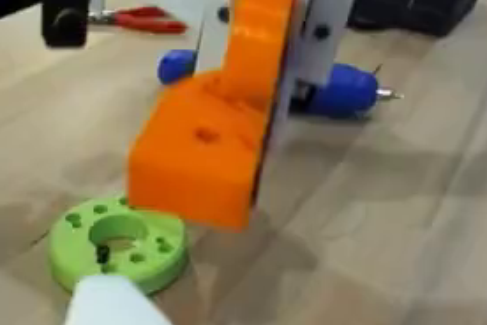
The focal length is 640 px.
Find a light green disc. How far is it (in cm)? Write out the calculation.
Location: (140, 235)
Edges: (49, 241), (185, 247)
Apparent size = √((185 − 49)² + (247 − 241)²) = 136 px
Physical size ≈ 8.5 cm
Depth = focal length × physical size / apparent size = 640 × 8.5 / 136 = 40.0 cm
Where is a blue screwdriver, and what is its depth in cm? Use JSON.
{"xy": [352, 92], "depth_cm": 57.3}
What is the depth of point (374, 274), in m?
0.43
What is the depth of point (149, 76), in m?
0.65
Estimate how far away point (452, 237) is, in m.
0.46
